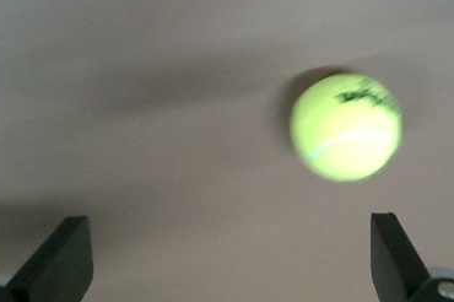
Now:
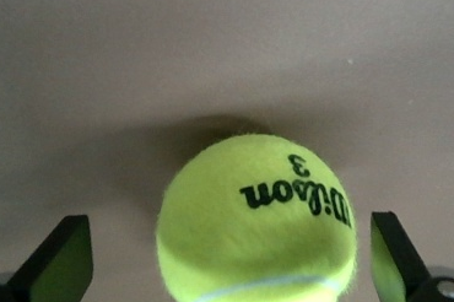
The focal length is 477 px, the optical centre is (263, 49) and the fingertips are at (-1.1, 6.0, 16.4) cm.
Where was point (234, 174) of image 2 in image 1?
[333, 89]
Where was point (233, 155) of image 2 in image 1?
[334, 80]
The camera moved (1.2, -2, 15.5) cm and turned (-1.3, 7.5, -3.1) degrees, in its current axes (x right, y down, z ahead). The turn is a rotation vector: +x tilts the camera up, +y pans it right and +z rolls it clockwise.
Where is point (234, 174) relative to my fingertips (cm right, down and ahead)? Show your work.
Match in image 1: (333, 89)
Lens distortion: small
Corrected for the turn = (333, 89) rotated by (1.3, -7.5, 3.1) degrees = (268, 80)
Shift in y = 80 - 174 = -94 px
Pixels from centre = 80 - 49 = 31 px
Depth = (focal length * move down - pixels from centre * move ahead) / shift = (477 * (-2) - 31 * 15.5) / (-94) = (-954 - 480.5) / (-94) = -1434.5 / (-94) = 15.3 cm
Right of the camera = (x - centre x) * depth / focal length = (234 - 263) * 15.3 / 477 = -0.9 cm
Down from the camera = (y - centre y) * depth / focal length = (174 - 49) * 15.3 / 477 = 4.0 cm
From the fingertips = (right, down, depth) - fingertips = (-0.9, 4.0, 15.3) - (-1.1, 6.0, 16.4) = (0.2, -2.0, -1.1) cm
Between the fingers? no
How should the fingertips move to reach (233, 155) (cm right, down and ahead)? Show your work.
Match in image 1: (334, 80)
Lens distortion: small
Corrected for the turn = (334, 80) rotated by (1.3, -7.5, 3.1) degrees = (270, 71)
Shift in y = 71 - 155 = -84 px
Pixels from centre = 71 - 49 = 22 px
Depth = (focal length * move down - pixels from centre * move ahead) / shift = (477 * (-2) - 22 * 15.5) / (-84) = (-954 - 341) / (-84) = -1295 / (-84) = 15.4 cm
Right of the camera = (x - centre x) * depth / focal length = (233 - 263) * 15.4 / 477 = -1.0 cm
Down from the camera = (y - centre y) * depth / focal length = (155 - 49) * 15.4 / 477 = 3.4 cm
From the fingertips = (right, down, depth) - fingertips = (-1.0, 3.4, 15.4) - (-1.1, 6.0, 16.4) = (0.1, -2.6, -1.0) cm
Between the fingers? no
